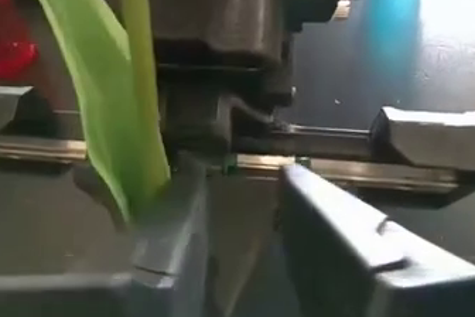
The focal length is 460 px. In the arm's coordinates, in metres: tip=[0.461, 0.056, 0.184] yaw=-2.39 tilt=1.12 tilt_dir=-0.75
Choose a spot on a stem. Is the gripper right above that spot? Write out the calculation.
Stem: pixel (137, 61)
Spot straight below the gripper: (259, 254)
Offset right in the image: about -0.018 m
Offset up in the image: about 0.000 m
Image right, in the arm's axes = (cos(yaw), sin(yaw)) = (cos(-2.39), sin(-2.39)) = (-0.731, -0.683)
Image up, in the arm's axes = (-sin(yaw), cos(yaw)) = (0.683, -0.731)
Move = offset right * image right + offset up * image up = -0.018 * (-0.731, -0.683) + 0.000 * (0.683, -0.731) = (0.013, 0.012) m
Goal = tip + move = (0.461, 0.056) + (0.013, 0.012) = (0.474, 0.068) m
Length of the move = sqrt(0.013^2 + 0.012^2) = 0.018 m
Lined up (within 0.02 m)? 0.018 < 0.02, so yes
